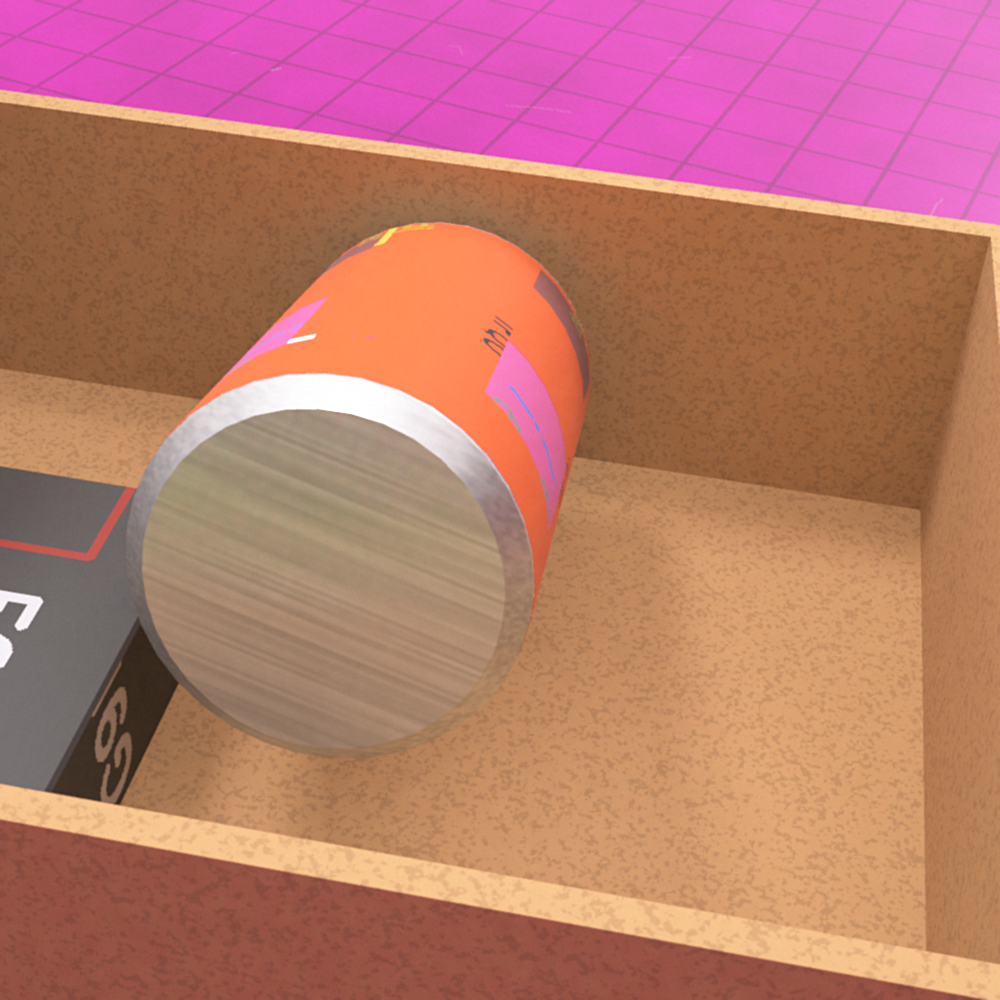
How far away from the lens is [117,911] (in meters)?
0.231

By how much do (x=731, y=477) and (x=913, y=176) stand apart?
18.3 cm

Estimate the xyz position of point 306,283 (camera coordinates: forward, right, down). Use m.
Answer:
(0.399, -0.044, -0.049)

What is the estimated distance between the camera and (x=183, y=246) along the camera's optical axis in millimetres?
399

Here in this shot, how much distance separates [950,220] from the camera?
14.43 inches

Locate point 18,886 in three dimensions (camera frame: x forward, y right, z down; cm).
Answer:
(23.2, -6.4, 5.1)

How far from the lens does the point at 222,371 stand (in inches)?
16.48

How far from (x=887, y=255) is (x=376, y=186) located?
11.0cm

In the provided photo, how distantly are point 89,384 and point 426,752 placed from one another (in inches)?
5.78

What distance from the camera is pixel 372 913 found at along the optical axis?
22.2cm

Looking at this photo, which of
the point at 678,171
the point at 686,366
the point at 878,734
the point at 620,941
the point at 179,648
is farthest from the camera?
the point at 678,171

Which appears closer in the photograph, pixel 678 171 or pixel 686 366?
pixel 686 366

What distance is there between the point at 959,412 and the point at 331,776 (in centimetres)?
15.1

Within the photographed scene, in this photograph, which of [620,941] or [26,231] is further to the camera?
[26,231]

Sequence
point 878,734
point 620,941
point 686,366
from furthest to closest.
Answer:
1. point 686,366
2. point 878,734
3. point 620,941

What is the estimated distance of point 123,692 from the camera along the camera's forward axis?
12.29 inches

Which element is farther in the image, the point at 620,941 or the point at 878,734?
the point at 878,734

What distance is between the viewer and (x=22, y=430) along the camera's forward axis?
0.411 meters

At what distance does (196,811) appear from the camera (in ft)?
1.055

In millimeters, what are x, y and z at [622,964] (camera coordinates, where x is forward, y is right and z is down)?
(219, 15, 58)

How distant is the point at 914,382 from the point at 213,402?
179 millimetres

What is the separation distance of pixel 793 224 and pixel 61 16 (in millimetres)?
338

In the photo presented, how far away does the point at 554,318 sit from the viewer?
35.3cm
